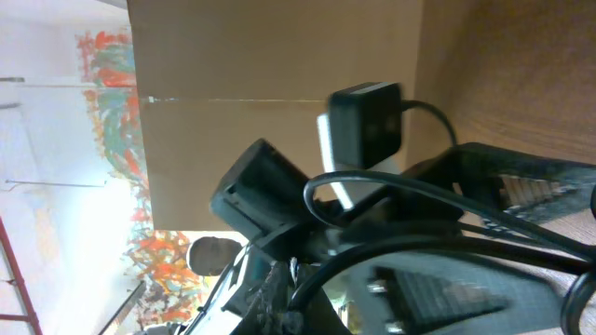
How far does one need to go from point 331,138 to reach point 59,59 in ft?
10.091

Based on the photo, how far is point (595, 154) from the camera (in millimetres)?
286

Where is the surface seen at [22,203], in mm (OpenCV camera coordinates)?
(-2461, 329, 2702)

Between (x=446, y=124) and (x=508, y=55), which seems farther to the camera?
(x=446, y=124)

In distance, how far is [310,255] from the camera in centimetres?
23.8

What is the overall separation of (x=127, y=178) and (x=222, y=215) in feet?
9.066

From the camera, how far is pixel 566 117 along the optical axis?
317 mm

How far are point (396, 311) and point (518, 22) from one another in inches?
17.41

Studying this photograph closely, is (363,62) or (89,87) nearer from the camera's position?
(363,62)

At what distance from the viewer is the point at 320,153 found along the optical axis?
0.867 metres

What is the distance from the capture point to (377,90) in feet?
0.548

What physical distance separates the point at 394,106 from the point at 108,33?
2890 millimetres

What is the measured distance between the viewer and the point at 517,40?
0.395m

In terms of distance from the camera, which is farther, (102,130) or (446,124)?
(102,130)

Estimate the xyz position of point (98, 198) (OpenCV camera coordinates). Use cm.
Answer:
(-175.9, 28.4, 267.7)

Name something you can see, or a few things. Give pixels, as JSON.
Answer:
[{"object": "black cord", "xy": [393, 180]}]

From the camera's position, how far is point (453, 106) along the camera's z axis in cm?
57.0

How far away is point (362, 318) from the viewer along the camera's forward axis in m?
0.138
